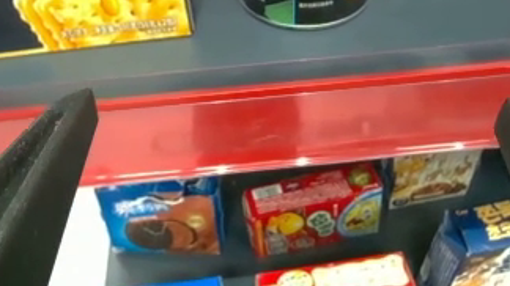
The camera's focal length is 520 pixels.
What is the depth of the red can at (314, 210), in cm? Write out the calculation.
Actual span ≈ 16.4 cm
Edges: (247, 226), (382, 194)
Span in pixels = √((382 − 247)² + (226 − 194)²) = 139 px
Depth = focal length × actual span ÷ span in pixels = 520 × 16.4 ÷ 139 = 61.4 cm
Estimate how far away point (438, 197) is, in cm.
67.7
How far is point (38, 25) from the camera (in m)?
0.258
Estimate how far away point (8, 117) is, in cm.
24.6
